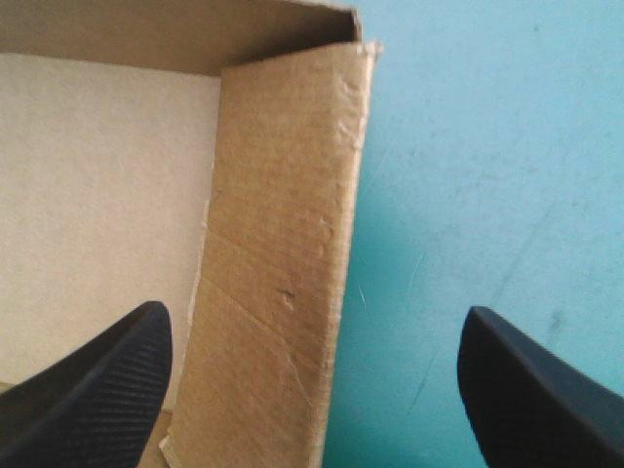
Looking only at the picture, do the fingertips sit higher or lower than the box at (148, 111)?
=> Lower.
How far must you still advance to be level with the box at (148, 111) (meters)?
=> 0.128 meters.
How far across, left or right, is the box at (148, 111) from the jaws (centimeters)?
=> Left by 7.9 centimeters.
